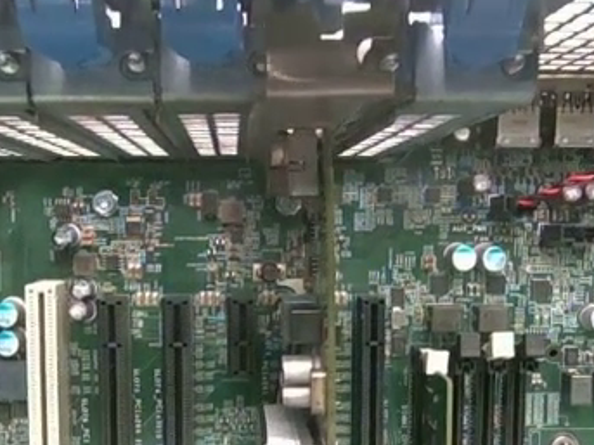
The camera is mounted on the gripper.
Let me know whether the green motherboard at (141, 260) is farther from the camera than 54 centimetres. Yes or no?
No
What's the depth to the point at (464, 393)? Measure in cm.
22.5 centimetres
Can you tell me whether the point at (123, 386) or the point at (369, 75) is closer to the camera?
The point at (369, 75)
Give an estimate of the distance between the point at (537, 234) and the green motherboard at (141, 260). Measure in cm.
13.0 centimetres
How far away from the viewer does the point at (537, 234) sit? Measure in cm.
22.9 centimetres
